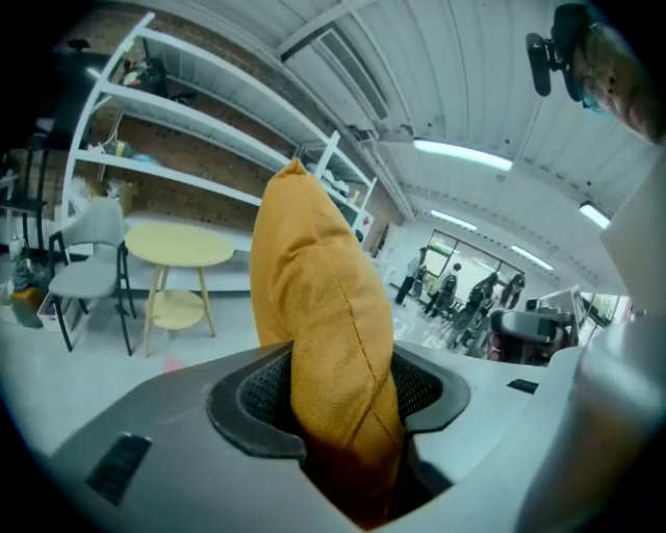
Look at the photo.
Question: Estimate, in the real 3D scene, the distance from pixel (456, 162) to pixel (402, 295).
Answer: 309.3 centimetres

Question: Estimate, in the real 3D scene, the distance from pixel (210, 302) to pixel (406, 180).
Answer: 446.6 centimetres

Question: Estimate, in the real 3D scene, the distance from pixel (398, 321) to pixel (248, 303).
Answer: 254.5 centimetres

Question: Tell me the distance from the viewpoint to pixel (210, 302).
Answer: 126.9 centimetres

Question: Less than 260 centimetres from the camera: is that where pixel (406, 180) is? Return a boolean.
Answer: false

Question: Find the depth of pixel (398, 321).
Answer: 280.0 centimetres

